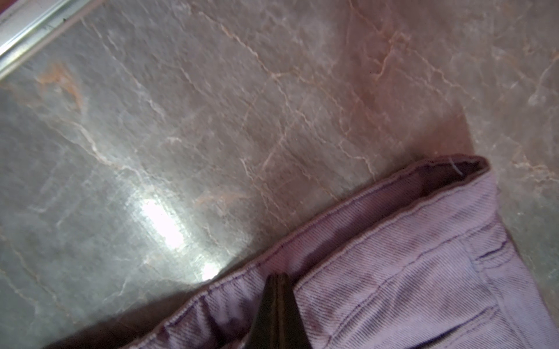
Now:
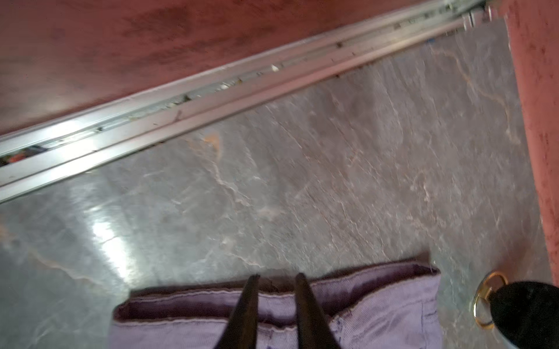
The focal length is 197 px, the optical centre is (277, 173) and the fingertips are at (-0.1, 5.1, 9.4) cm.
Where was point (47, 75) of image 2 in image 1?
out of view
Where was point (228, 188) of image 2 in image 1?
[123, 168]
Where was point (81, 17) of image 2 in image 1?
out of view
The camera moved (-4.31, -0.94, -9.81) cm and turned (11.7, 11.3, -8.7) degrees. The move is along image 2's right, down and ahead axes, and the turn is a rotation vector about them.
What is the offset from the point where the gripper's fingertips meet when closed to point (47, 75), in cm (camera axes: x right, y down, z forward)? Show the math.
Same point in image 1: out of view, so can't triangulate
Estimated depth: about 12.3 cm
Right of the camera: about -14.5 cm
Down from the camera: about -5.8 cm
From the fingertips = (right, down, depth) - fingertips = (-14.5, -5.8, 12.3) - (-0.1, 5.1, 9.4) = (-14.4, -10.9, 2.9) cm
Would closing now pinch that exact spot? no
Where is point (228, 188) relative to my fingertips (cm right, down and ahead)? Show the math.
Same point in image 1: (123, 168)
Lens distortion: small
With the camera's turn undone = (123, 168) rotated by (-11.7, -11.3, 8.7) degrees = (47, 180)
Shift in x = 47 - 228 = -181 px
Pixels from centre = 47 - 277 = -230 px
Depth = (focal length * move right - pixels from centre * move ahead) / shift = (197 * (-4.31) - (-230) * (-9.81)) / (-181) = (-849.07 - 2256.3) / (-181) = -3105.37 / (-181) = 17.2 cm
Right of the camera = (x - centre x) * depth / focal length = (228 - 277) * 17.2 / 197 = -4.3 cm
Down from the camera = (y - centre y) * depth / focal length = (188 - 173) * 17.2 / 197 = 1.3 cm
From the fingertips = (right, down, depth) - fingertips = (-4.3, 1.3, 17.2) - (-0.1, 5.1, 9.4) = (-4.2, -3.8, 7.8) cm
Would closing now pinch that exact spot? no
